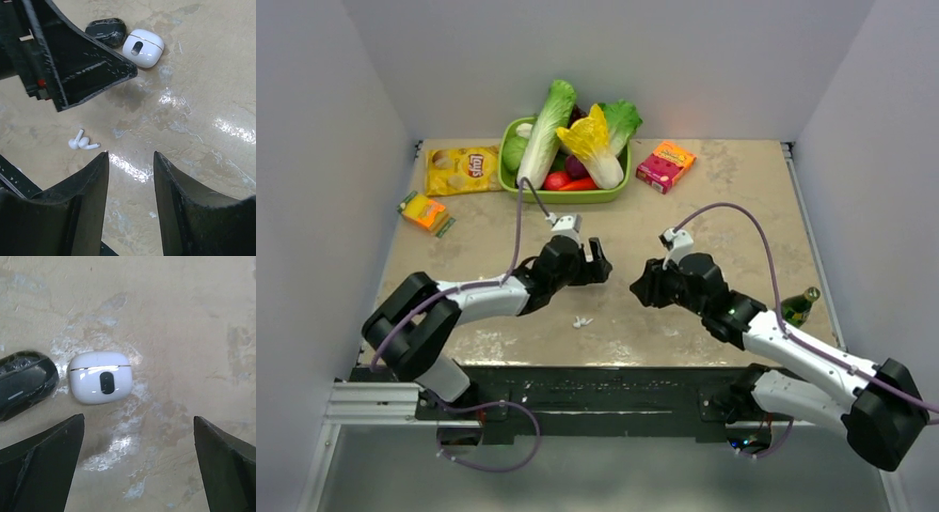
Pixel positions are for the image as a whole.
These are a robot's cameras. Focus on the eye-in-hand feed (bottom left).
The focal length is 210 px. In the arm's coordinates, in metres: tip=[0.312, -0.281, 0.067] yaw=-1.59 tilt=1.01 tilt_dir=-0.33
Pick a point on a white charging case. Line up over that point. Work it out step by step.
White charging case: pixel (101, 378)
Spot straight below the gripper: (113, 416)
Gap right in the picture ≈ -0.020 m
Gap up in the picture ≈ 0.033 m
Picture right, in the arm's axes = (cos(yaw), sin(yaw)) = (cos(-1.59), sin(-1.59)) = (-0.019, -1.000)
Picture up, in the arm's axes = (-sin(yaw), cos(yaw)) = (1.000, -0.019)
Move = gap right × picture right + gap up × picture up = -0.020 × (-0.019, -1.000) + 0.033 × (1.000, -0.019) = (0.033, 0.019) m
Target = tip + move = (0.312, -0.281) + (0.033, 0.019) = (0.345, -0.262) m
Distance to move = √(0.033² + 0.019²) = 0.038 m
Lined up before moving (within 0.02 m)? 0.038 ≥ 0.02, so no
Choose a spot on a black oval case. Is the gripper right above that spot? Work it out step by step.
Black oval case: pixel (10, 386)
Spot straight below the gripper: (113, 416)
Gap right in the picture ≈ -0.081 m
Gap up in the picture ≈ 0.021 m
Picture right, in the arm's axes = (cos(yaw), sin(yaw)) = (cos(-1.59), sin(-1.59)) = (-0.019, -1.000)
Picture up, in the arm's axes = (-sin(yaw), cos(yaw)) = (1.000, -0.019)
Move = gap right × picture right + gap up × picture up = -0.081 × (-0.019, -1.000) + 0.021 × (1.000, -0.019) = (0.023, 0.081) m
Target = tip + move = (0.312, -0.281) + (0.023, 0.081) = (0.335, -0.200) m
Distance to move = √(0.023² + 0.081²) = 0.084 m
Lined up (within 0.02 m)? 0.084 ≥ 0.02, so no
